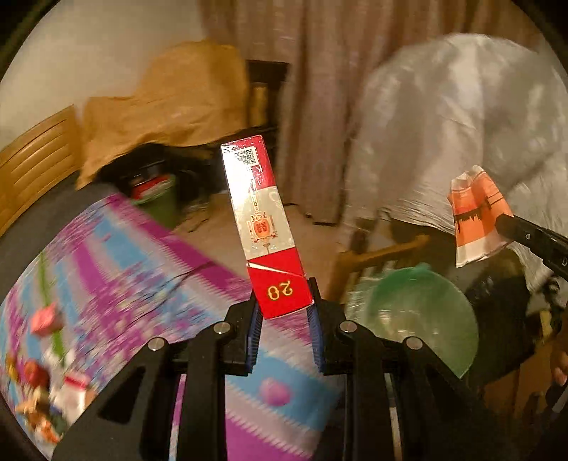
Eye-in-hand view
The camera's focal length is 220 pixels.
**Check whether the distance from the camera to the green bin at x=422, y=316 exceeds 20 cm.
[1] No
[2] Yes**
[2]

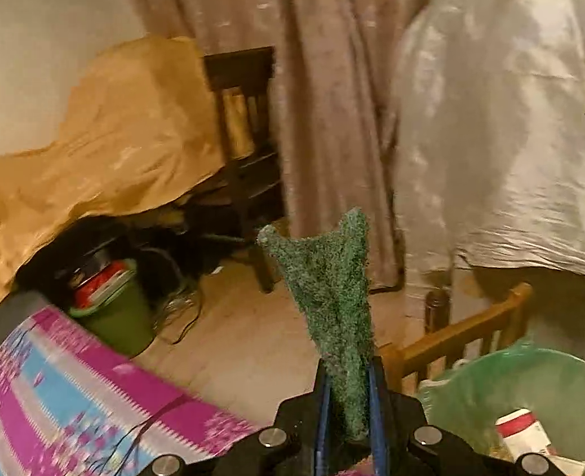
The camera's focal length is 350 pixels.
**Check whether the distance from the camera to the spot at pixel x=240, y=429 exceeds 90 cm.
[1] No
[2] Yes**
[1]

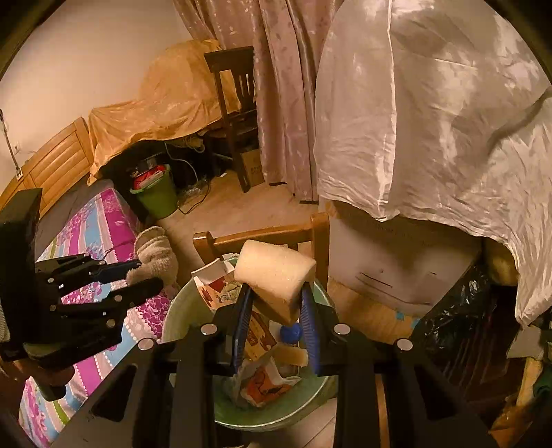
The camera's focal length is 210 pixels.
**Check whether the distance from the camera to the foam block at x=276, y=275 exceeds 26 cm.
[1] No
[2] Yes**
[1]

